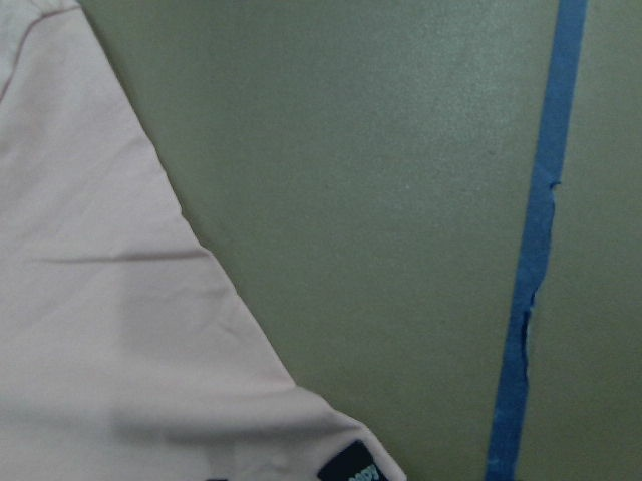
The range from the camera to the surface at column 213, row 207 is 0.17 metres.
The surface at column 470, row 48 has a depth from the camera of 0.17 metres.
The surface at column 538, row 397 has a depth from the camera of 0.16 metres.
